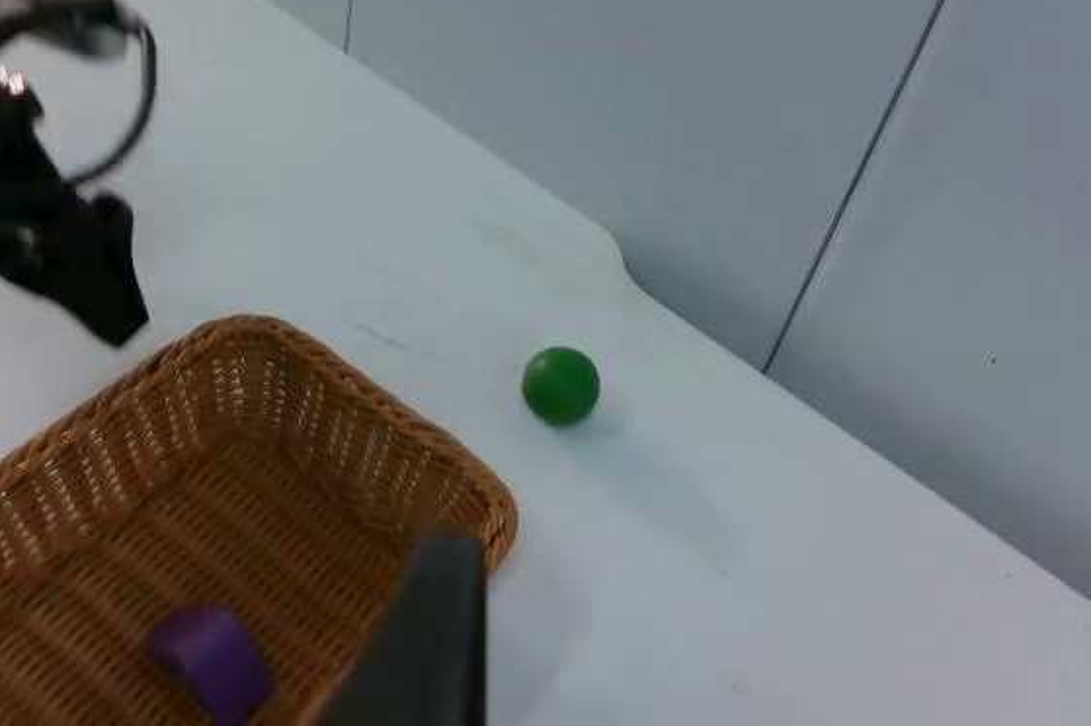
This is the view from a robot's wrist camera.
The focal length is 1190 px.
Input: Distance from the block at column 209, row 658 to the ball at column 559, row 385?
Options: 14.6cm | 24.7cm
Output: 24.7cm
Input: Work out how far the ball is from the camera's viewpoint.
Options: 35.1cm | 66.8cm | 9.7cm | 18.5cm
Output: 66.8cm
Input: is the ball over 9cm wide
Options: No | Yes
Output: No
